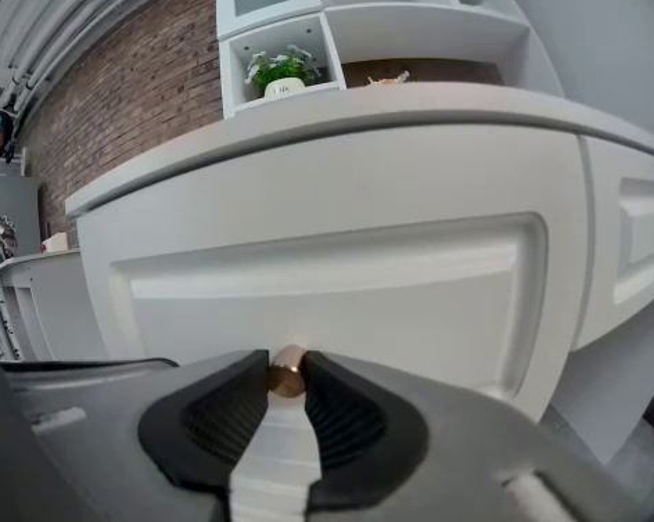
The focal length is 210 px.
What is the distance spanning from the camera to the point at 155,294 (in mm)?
111

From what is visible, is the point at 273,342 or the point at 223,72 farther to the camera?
the point at 223,72

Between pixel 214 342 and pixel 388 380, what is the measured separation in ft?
0.32

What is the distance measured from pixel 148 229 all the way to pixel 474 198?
0.628 feet

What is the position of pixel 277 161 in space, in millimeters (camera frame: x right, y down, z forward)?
(-24, -51, 97)

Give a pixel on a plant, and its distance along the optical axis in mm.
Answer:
[283, 71], 413 mm

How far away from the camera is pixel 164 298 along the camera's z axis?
4.29 inches

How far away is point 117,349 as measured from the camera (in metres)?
0.12

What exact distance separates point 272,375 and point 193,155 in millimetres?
131

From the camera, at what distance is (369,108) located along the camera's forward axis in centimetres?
9.5

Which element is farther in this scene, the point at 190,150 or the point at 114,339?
the point at 114,339

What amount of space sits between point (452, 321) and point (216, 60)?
1.19 metres

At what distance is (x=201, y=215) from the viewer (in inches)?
3.93

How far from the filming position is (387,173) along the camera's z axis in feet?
0.33

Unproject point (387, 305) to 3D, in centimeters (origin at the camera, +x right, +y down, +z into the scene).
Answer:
(3.2, 2.3, 11.1)

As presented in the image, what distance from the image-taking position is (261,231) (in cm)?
10.2

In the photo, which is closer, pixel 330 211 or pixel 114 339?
pixel 330 211

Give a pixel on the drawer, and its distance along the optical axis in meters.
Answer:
(395, 280), 0.110 meters

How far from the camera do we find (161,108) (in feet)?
2.14
